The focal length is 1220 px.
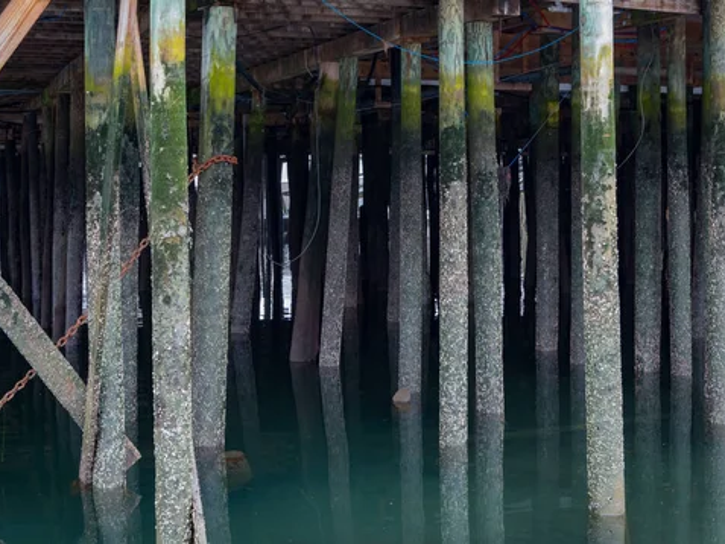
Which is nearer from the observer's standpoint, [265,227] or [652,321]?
[652,321]

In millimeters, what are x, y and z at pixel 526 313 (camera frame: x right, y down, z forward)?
(2385, 607, 17734)

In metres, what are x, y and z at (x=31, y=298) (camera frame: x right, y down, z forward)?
(-5.15, 0.41, 18.82)

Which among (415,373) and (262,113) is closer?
(415,373)

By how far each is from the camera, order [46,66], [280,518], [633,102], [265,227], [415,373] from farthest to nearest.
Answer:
[265,227], [633,102], [46,66], [415,373], [280,518]

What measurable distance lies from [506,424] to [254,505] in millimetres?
3026

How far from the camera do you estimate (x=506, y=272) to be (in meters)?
21.2

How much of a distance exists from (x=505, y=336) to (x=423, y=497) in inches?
289

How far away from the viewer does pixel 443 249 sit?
8.54m

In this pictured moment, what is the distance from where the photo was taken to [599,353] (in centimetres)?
696

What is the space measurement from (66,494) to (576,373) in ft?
18.6

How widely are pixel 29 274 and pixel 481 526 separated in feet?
43.1

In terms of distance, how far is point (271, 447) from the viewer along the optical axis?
32.2 feet

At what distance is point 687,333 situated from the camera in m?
11.1

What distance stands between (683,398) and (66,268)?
7.34 m

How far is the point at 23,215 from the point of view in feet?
63.4

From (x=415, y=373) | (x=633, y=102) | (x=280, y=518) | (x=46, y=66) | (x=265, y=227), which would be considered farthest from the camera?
(x=265, y=227)

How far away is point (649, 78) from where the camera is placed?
11.0 m

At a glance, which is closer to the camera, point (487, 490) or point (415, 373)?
point (487, 490)

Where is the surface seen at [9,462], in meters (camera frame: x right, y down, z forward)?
(-2.68, 1.45, 9.22)

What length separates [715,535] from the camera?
7.51 m

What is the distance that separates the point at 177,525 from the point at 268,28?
18.0 feet

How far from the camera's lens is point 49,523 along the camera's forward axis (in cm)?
775
